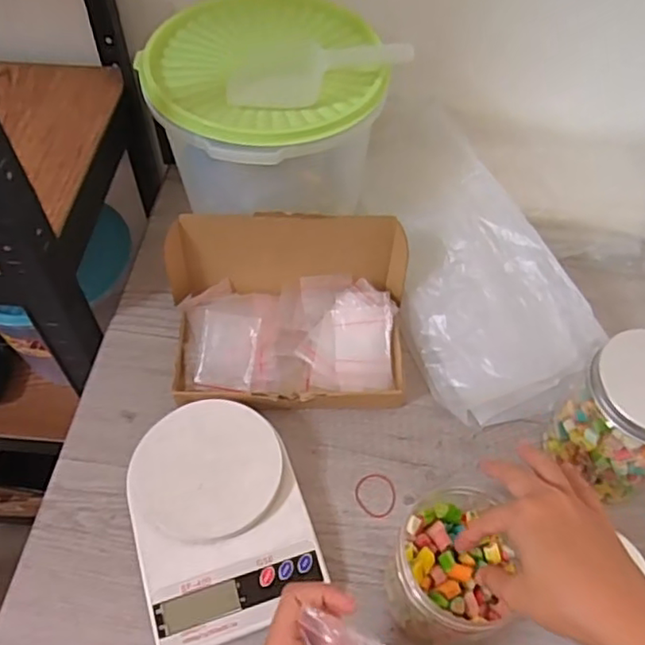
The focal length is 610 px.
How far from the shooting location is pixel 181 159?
1.902 ft

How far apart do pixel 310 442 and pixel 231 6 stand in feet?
1.39

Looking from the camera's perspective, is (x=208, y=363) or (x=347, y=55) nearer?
(x=347, y=55)

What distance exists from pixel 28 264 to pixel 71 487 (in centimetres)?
19.0

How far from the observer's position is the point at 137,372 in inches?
22.18

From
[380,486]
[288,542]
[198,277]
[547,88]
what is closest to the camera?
[288,542]

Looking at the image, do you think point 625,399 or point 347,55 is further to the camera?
point 347,55

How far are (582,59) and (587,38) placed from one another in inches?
0.89

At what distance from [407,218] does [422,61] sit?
0.24 metres

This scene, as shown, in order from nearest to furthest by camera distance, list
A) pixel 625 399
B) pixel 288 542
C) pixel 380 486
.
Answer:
pixel 625 399, pixel 288 542, pixel 380 486

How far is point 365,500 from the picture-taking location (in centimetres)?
50.8

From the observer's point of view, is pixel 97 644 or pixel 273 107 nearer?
pixel 97 644

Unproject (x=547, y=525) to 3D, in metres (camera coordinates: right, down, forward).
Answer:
(0.127, 0.114, 0.345)

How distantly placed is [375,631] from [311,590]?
13.9cm

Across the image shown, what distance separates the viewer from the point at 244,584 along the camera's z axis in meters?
0.45

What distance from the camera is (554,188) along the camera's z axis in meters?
0.69

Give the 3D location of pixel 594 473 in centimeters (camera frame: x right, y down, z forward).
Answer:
(21.4, 11.8, 48.3)

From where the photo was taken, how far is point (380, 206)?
652mm

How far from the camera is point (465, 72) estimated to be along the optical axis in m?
0.73

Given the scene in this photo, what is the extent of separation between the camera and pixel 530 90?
73.0 centimetres

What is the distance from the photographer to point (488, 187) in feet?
2.01

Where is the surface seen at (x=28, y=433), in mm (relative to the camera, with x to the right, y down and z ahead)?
(-424, 160, 883)

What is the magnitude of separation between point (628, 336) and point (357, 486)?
0.792 feet
